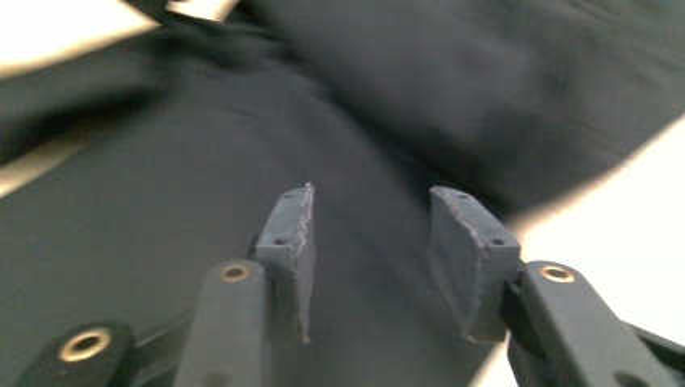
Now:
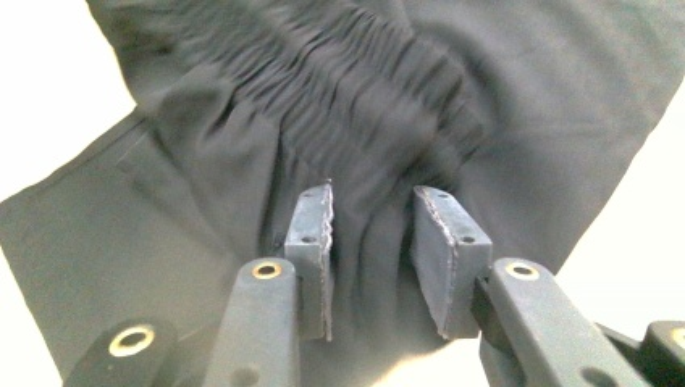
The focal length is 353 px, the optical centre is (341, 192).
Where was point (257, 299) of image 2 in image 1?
on the gripper
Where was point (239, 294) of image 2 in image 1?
on the gripper
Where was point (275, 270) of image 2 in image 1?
on the gripper
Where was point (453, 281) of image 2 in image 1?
moved
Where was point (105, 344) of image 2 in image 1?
on the gripper
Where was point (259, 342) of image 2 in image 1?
on the gripper
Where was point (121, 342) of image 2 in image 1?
on the gripper
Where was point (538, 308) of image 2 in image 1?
on the gripper
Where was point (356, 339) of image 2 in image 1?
out of view
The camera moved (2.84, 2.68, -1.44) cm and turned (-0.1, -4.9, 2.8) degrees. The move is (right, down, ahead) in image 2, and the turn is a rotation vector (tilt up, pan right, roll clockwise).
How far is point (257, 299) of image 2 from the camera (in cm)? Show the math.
In image 1: it moves with the camera, so can't triangulate
Estimated depth ≈ 6.0 cm
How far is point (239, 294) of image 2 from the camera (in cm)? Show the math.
In image 1: it moves with the camera, so can't triangulate
Estimated depth ≈ 6.1 cm
